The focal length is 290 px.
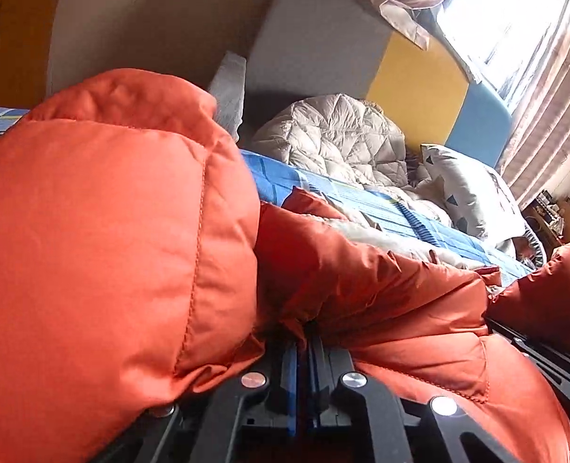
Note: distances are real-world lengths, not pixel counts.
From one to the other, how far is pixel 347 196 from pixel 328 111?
418mm

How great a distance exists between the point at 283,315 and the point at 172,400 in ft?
0.170

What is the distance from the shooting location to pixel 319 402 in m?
0.070

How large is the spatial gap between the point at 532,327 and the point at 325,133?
0.568 m

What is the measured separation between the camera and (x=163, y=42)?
86.6 cm

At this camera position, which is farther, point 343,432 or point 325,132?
point 325,132

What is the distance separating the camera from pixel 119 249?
2.67 inches

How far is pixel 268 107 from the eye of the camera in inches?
30.54

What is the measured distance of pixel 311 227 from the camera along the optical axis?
103 millimetres

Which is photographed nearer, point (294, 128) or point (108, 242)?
point (108, 242)

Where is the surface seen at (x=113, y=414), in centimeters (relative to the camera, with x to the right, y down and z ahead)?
(-4.4, 4.5, 5.3)

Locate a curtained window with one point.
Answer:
(528,10)

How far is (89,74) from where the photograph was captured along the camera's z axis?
88.3 centimetres

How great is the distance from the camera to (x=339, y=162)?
61.3 cm

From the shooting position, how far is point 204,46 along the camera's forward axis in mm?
902

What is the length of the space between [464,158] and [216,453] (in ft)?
2.929

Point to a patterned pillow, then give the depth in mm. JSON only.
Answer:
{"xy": [467, 185], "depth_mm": 650}

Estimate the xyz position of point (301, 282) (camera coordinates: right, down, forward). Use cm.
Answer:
(0.6, 1.8, 10.2)

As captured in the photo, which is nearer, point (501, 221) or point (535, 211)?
point (501, 221)
